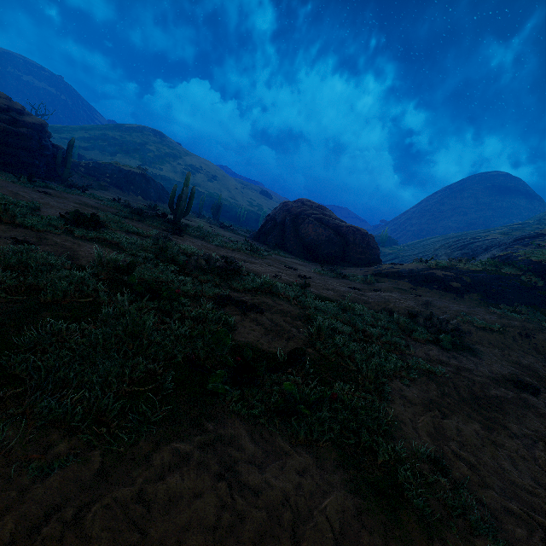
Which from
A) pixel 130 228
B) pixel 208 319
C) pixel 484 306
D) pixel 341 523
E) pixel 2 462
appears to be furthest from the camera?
pixel 484 306

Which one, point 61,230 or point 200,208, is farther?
point 200,208

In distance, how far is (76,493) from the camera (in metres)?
1.42

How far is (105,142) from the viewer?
63.6 meters

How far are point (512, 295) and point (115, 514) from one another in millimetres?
16577

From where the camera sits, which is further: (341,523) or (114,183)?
(114,183)

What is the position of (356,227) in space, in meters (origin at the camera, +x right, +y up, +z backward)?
(5.89, 3.23, -19.33)

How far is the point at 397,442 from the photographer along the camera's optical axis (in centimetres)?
262

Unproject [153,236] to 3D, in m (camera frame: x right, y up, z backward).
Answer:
(-3.81, 1.16, -8.74)

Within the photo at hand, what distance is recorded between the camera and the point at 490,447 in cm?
297

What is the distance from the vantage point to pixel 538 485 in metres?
2.61

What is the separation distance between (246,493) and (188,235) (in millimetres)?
12484

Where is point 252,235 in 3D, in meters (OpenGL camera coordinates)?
(-1.89, 3.43, -24.67)

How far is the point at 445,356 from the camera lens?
6.04 m

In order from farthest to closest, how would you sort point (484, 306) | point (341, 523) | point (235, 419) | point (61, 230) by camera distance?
point (484, 306)
point (61, 230)
point (235, 419)
point (341, 523)

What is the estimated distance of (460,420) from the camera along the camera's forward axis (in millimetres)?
3418

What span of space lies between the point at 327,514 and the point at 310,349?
2.49 meters

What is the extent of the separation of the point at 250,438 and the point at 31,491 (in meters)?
1.28

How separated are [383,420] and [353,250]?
667 inches

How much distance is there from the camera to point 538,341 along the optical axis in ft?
27.8

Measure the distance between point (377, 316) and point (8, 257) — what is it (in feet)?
25.0

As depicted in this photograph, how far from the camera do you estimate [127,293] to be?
4203mm

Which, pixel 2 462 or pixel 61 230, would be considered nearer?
pixel 2 462
